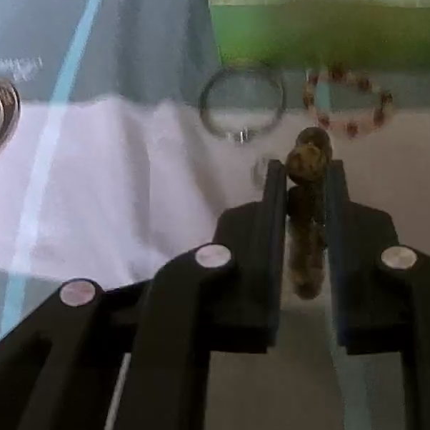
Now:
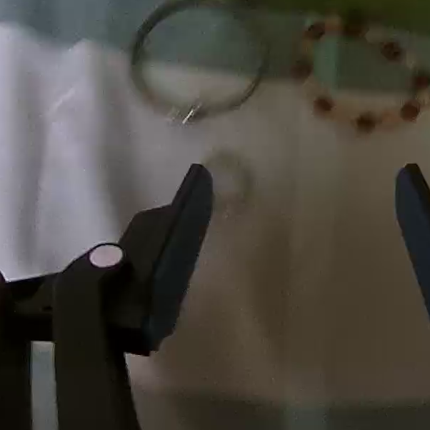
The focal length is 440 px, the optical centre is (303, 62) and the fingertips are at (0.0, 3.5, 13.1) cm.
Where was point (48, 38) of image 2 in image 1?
[140, 102]
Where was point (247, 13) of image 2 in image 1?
[269, 72]
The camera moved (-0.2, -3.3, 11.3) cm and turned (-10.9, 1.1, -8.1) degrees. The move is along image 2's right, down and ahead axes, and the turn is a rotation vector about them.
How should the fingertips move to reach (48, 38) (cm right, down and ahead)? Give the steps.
Match in image 1: (140, 102)
Lens distortion: too large to triangulate
Depth ≈ 18.3 cm
Right of the camera ≈ -12.0 cm
Down from the camera ≈ -1.1 cm
From the fingertips = (right, down, depth) - fingertips = (-12.0, -1.1, 18.3) - (0.0, 3.5, 13.1) = (-12.0, -4.6, 5.2) cm
Between the fingers? no
